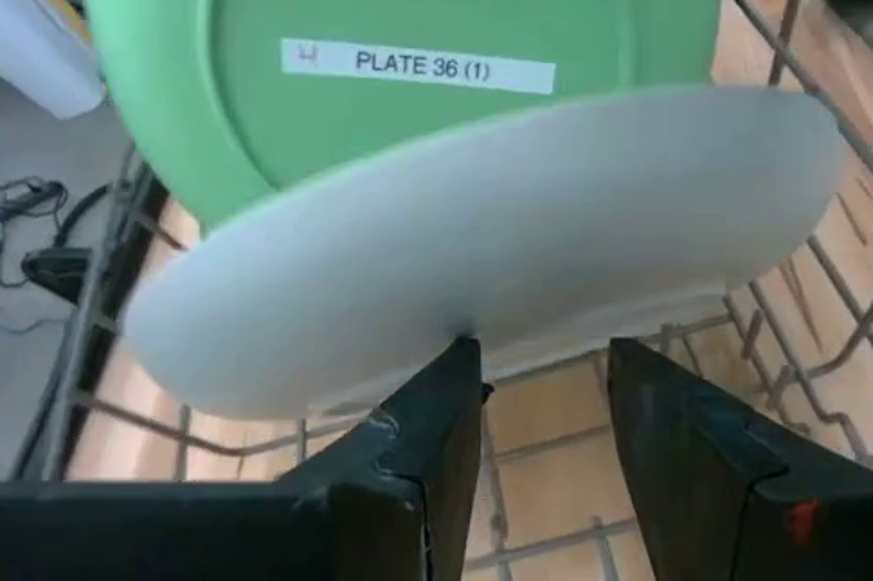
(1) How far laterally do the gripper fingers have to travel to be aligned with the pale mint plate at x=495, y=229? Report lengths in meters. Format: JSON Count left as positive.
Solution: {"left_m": 0.011}
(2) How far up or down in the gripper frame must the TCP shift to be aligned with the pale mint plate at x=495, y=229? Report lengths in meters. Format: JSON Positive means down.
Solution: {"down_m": -0.030}
